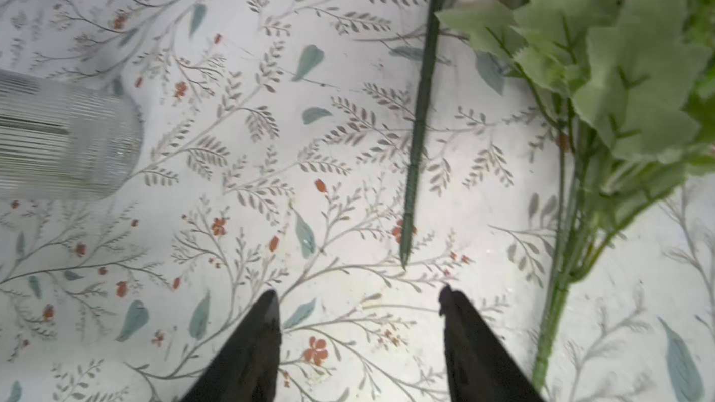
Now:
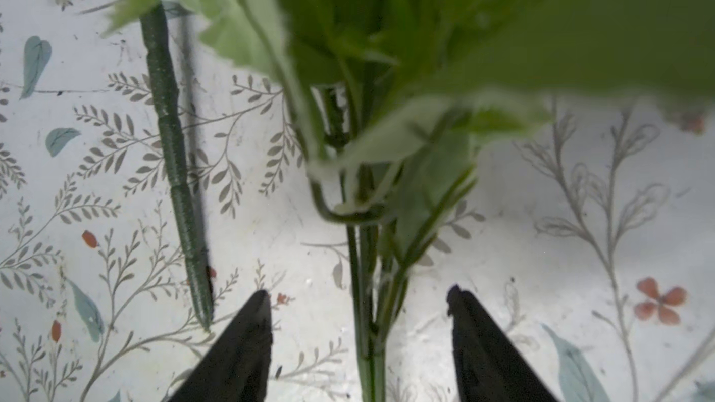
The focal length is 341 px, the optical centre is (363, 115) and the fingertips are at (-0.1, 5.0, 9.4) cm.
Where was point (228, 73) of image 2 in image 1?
[455, 104]
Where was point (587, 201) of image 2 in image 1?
[700, 242]
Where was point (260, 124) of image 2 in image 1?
[472, 141]
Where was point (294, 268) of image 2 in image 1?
[478, 240]
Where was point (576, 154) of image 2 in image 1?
[696, 212]
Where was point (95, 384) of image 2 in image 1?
[296, 289]
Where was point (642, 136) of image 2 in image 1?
out of view
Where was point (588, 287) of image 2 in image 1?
[694, 298]
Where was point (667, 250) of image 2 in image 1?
out of view
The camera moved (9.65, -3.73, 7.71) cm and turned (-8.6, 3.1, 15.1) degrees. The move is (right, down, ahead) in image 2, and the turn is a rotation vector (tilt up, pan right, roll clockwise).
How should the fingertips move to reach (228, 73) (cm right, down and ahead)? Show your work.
Match in image 1: (455, 104)
Lens distortion: small
With the camera's turn undone = (455, 104) rotated by (8.6, -3.1, -15.1) degrees = (425, 32)
Shift in x = 425 - 228 = 197 px
Pixels from centre = 425 - 363 = 62 px
Depth = (focal length * move right - pixels from centre * move ahead) / shift = (341 * 9.65 - 62 * 7.71) / 197 = (3290.65 - 478.02) / 197 = 2812.63 / 197 = 14.3 cm
Right of the camera ≈ -5.7 cm
Down from the camera ≈ -1.6 cm
From the fingertips = (right, down, depth) - fingertips = (-5.7, -1.6, 14.3) - (-0.1, 5.0, 9.4) = (-5.6, -6.6, 4.9) cm
If I closed now, would that point be between the fingertips? no
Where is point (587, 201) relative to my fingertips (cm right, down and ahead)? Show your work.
Match in image 1: (700, 242)
Lens distortion: small
With the camera's turn undone = (700, 242) rotated by (8.6, -3.1, -15.1) degrees = (671, 101)
Shift in y = 101 - 201 = -100 px
Pixels from centre = 101 - 115 = -14 px
Depth = (focal length * move down - pixels from centre * move ahead) / shift = (341 * (-3.73) - (-14) * 7.71) / (-100) = (-1271.93 - (-107.94)) / (-100) = -1163.99 / (-100) = 11.6 cm
Right of the camera = (x - centre x) * depth / focal length = (587 - 363) * 11.6 / 341 = 7.6 cm
Down from the camera = (y - centre y) * depth / focal length = (201 - 115) * 11.6 / 341 = 2.9 cm
From the fingertips = (right, down, depth) - fingertips = (7.6, 2.9, 11.6) - (-0.1, 5.0, 9.4) = (7.7, -2.1, 2.2) cm
If I closed now, would that point be between the fingertips? no
